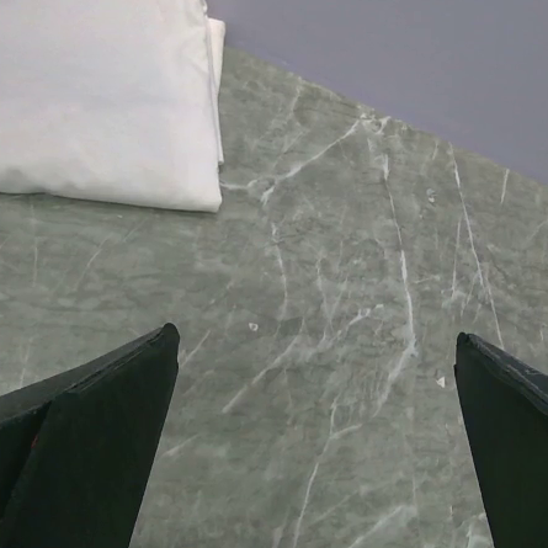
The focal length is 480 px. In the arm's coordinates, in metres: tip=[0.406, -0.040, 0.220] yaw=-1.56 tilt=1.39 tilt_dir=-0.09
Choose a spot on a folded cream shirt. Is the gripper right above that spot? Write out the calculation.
Folded cream shirt: at (65, 96)
Spot straight below the gripper: (177, 440)
Gap right in the picture ≈ -0.119 m
Gap up in the picture ≈ 0.213 m
Picture right, in the arm's axes = (cos(yaw), sin(yaw)) = (cos(-1.56), sin(-1.56)) = (0.011, -1.000)
Picture up, in the arm's axes = (-sin(yaw), cos(yaw)) = (1.000, 0.011)
Move = gap right × picture right + gap up × picture up = -0.119 × (0.011, -1.000) + 0.213 × (1.000, 0.011) = (0.212, 0.121) m
Goal = tip + move = (0.406, -0.040) + (0.212, 0.121) = (0.618, 0.081) m
Length of the move = √(0.212² + 0.121²) = 0.244 m
Lined up (within 0.02 m)? 0.244 ≥ 0.02, so no
